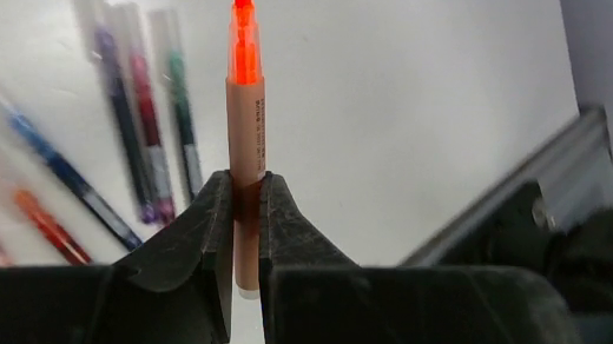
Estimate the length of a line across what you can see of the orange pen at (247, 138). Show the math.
Actual size ≈ 1.0 cm
Endpoints: (229, 139), (265, 138)
Size in the image = sqrt((265 - 229)^2 + (139 - 138)^2) = 36 px
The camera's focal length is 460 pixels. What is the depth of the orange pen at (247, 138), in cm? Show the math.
Depth = focal length * actual size / size in the image = 460 * 1.0 / 36 = 12.8 cm
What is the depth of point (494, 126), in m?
0.48
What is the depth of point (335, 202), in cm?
35.4
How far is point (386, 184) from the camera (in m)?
0.39
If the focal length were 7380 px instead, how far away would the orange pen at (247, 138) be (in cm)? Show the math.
Depth = focal length * actual size / size in the image = 7380 * 1.0 / 36 = 205.0 cm
